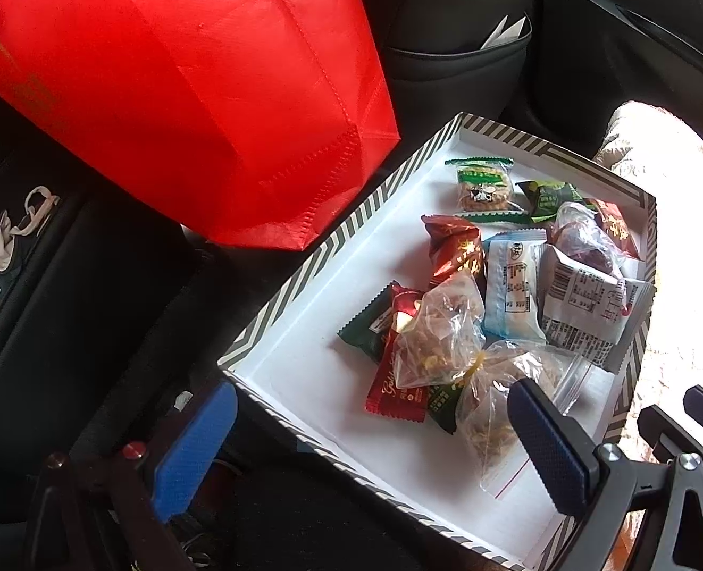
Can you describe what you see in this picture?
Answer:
A shallow box with a striped rim holds an assortment of wrapped snacks and clear plastic bags inside what looks like a car, with a large red bag beside it and my two gripper jaws at the bottom.
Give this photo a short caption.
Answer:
Box of packaged snacks in a car
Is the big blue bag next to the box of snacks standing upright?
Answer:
The big bag is red, not blue.
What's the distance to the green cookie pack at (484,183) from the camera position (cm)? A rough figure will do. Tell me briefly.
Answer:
Depth: 25 cm.
